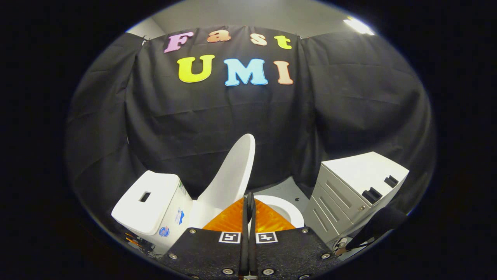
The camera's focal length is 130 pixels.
point column 277, row 154 depth value: 125 centimeters
point column 296, row 147 depth value: 132 centimeters
distant one of point column 201, row 95, point column 271, row 125: point column 271, row 125
estimated depth of point column 330, row 160: 108 centimeters
point column 226, row 122 z distance from camera: 101 centimeters
point column 296, row 147 to point column 317, row 124 straight line: 37 centimeters
